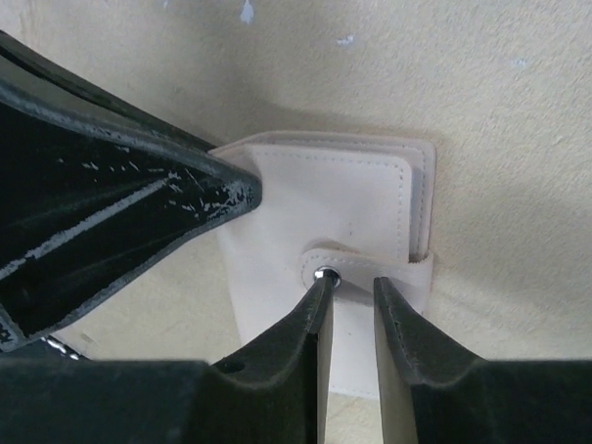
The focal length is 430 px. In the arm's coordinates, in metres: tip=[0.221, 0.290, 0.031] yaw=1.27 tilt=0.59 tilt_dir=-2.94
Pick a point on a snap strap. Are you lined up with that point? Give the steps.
Snap strap: at (375, 264)
Spot straight below the gripper: (355, 281)
Offset right in the image ≈ 0.008 m
Offset up in the image ≈ 0.008 m
Image right, in the arm's axes = (cos(yaw), sin(yaw)) = (cos(1.27), sin(1.27)) = (0.296, 0.955)
Image up, in the arm's axes = (-sin(yaw), cos(yaw)) = (-0.955, 0.296)
Move = offset right * image right + offset up * image up = 0.008 * (0.296, 0.955) + 0.008 * (-0.955, 0.296) = (-0.005, 0.010) m
New position = tip + move = (0.221, 0.290) + (-0.005, 0.010) = (0.216, 0.300) m
Length of the move = sqrt((-0.005)^2 + 0.010^2) = 0.011 m
Lined up (within 0.02 m)? 0.011 < 0.02, so yes
